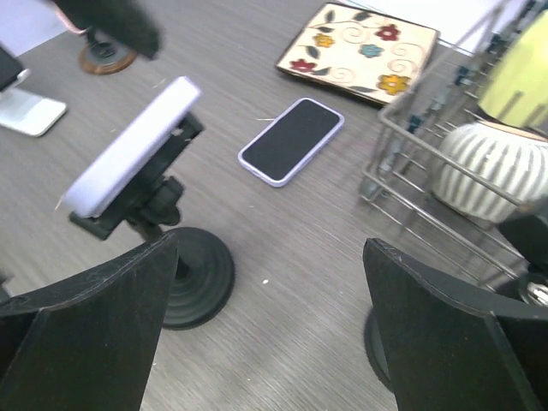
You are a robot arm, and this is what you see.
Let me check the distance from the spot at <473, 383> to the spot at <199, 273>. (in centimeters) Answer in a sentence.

The direct distance between the spot at <473, 383> and the spot at <199, 273> works out to 30.9 cm.

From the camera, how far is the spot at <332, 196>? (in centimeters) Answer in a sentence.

The camera depth at the spot at <332, 196> is 41.6 cm.

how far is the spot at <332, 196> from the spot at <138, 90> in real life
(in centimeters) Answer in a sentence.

Going straight from the spot at <138, 90> to the spot at <332, 196> covers 34.5 cm.

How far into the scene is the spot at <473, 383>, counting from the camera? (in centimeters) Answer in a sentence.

The depth of the spot at <473, 383> is 6.9 cm.

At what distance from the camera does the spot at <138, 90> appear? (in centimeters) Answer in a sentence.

Along the camera's viewing axis, the spot at <138, 90> is 51.8 cm out.

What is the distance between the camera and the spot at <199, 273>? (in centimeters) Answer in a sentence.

In camera coordinates, the spot at <199, 273> has a depth of 35.1 cm.

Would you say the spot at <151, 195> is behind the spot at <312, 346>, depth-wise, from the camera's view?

Nope

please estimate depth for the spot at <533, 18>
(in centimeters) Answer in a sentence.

The estimated depth of the spot at <533, 18> from the camera is 43.1 cm.

